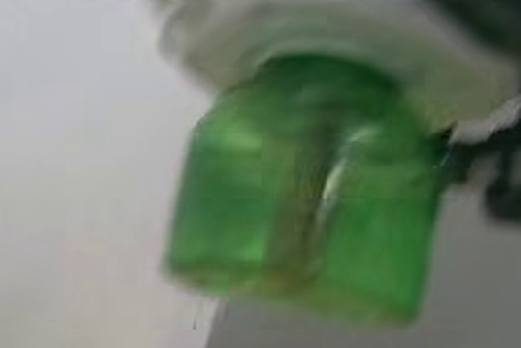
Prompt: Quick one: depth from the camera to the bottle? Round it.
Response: ~5 inches

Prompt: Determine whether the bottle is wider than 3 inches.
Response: no

